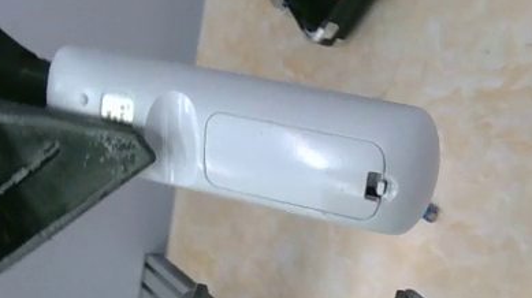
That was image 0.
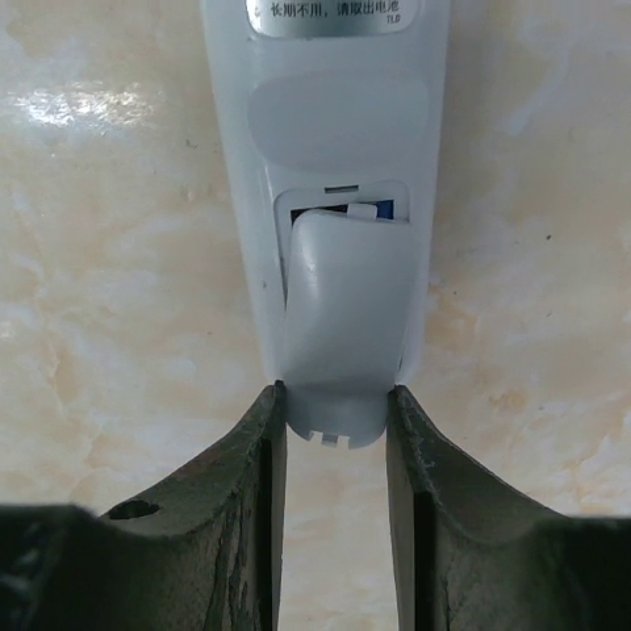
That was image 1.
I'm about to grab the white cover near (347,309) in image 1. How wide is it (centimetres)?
2.7
